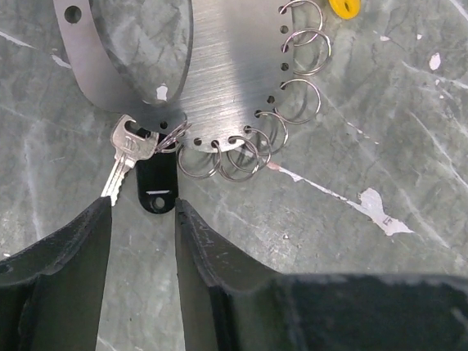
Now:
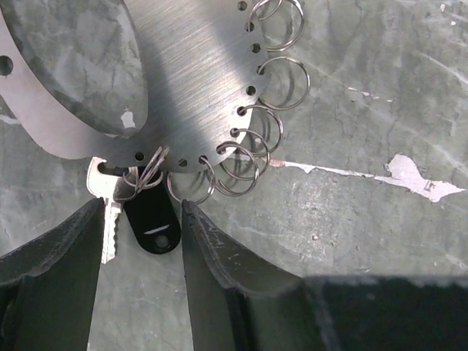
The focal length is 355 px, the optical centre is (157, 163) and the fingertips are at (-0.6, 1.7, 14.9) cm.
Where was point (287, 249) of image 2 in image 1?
[260, 240]
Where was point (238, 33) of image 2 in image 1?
[274, 50]
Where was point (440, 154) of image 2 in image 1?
[403, 197]
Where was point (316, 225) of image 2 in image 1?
[289, 227]
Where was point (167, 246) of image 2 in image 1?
[162, 208]
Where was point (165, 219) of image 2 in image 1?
[167, 185]
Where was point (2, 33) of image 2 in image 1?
out of view
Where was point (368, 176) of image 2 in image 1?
[342, 199]
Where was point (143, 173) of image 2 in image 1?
[163, 140]
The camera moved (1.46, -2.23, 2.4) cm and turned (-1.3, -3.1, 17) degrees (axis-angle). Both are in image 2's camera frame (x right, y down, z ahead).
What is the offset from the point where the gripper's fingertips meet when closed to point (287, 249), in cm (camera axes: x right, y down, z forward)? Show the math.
In image 1: (260, 240)
Lens distortion: small
Corrected for the turn = (260, 240) rotated by (1.3, 3.1, -17) degrees = (298, 196)
Disparity in y = 196 - 249 = -53 px
Pixels from centre = 196 - 163 = 33 px
Depth = (focal length * move down - pixels from centre * move ahead) / disparity = (355 * (-2.23) - 33 * 2.4) / (-53) = (-791.65 - 79.2) / (-53) = -870.85 / (-53) = 16.4 cm
Right of the camera = (x - centre x) * depth / focal length = (287 - 157) * 16.4 / 355 = 6.0 cm
Down from the camera = (y - centre y) * depth / focal length = (249 - 163) * 16.4 / 355 = 4.0 cm
From the fingertips = (right, down, depth) - fingertips = (6.0, 4.0, 16.4) - (-0.6, 1.7, 14.9) = (6.6, 2.3, 1.5) cm
Is that point where the fingertips would close? no
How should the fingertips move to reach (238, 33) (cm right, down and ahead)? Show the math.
In image 1: (274, 50)
Lens distortion: small
Corrected for the turn = (274, 50) rotated by (1.3, 3.1, -17) degrees = (256, 6)
Disparity in y = 6 - 33 = -27 px
Pixels from centre = 6 - 163 = -157 px
Depth = (focal length * move down - pixels from centre * move ahead) / disparity = (355 * (-2.23) - (-157) * 2.4) / (-27) = (-791.65 - (-376.8)) / (-27) = -414.85 / (-27) = 15.4 cm
Right of the camera = (x - centre x) * depth / focal length = (238 - 157) * 15.4 / 355 = 3.5 cm
Down from the camera = (y - centre y) * depth / focal length = (33 - 163) * 15.4 / 355 = -5.6 cm
From the fingertips = (right, down, depth) - fingertips = (3.5, -5.6, 15.4) - (-0.6, 1.7, 14.9) = (4.1, -7.3, 0.5) cm
Is that point where the fingertips would close? no
